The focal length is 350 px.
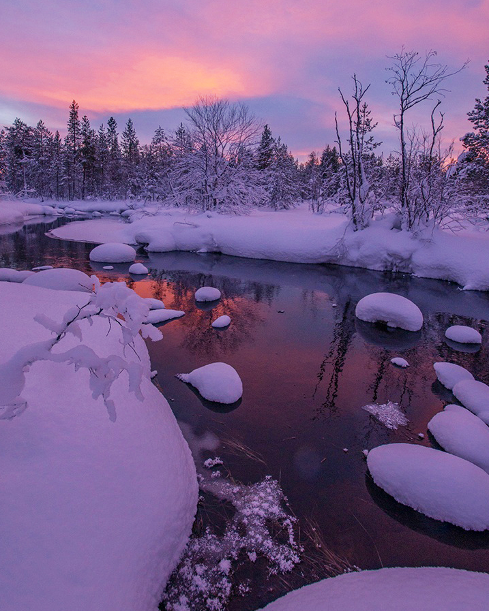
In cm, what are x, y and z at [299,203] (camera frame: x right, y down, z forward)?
(727, -1355, 4436)

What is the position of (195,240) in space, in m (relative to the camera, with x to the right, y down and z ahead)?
(-2.75, -3.72, 19.04)

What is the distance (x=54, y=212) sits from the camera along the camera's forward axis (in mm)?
37221

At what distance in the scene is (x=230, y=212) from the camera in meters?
23.5

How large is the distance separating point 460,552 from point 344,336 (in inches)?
218

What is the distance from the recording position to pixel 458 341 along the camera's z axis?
864 centimetres

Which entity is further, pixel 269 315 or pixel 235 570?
pixel 269 315

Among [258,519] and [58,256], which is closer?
[258,519]

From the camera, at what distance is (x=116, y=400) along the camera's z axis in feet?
14.0

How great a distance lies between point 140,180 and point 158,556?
5317 centimetres

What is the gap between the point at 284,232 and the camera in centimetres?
1749

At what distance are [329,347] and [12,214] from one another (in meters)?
32.7

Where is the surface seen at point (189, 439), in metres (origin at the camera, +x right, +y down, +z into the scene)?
(-0.75, 1.79, 4.94)

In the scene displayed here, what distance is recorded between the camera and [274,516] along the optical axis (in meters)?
3.85

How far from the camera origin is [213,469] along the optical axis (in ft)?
14.6

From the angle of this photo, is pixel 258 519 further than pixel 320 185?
No

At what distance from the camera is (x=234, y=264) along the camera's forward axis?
16.7 meters

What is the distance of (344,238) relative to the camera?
54.8ft

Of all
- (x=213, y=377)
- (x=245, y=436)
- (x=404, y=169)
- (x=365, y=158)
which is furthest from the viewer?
(x=365, y=158)

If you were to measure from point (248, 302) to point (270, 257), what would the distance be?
22.8ft

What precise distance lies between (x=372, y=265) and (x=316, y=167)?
39551 millimetres

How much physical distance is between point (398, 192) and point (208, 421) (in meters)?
16.0

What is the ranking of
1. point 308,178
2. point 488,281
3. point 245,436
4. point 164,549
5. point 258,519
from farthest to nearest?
point 308,178
point 488,281
point 245,436
point 258,519
point 164,549
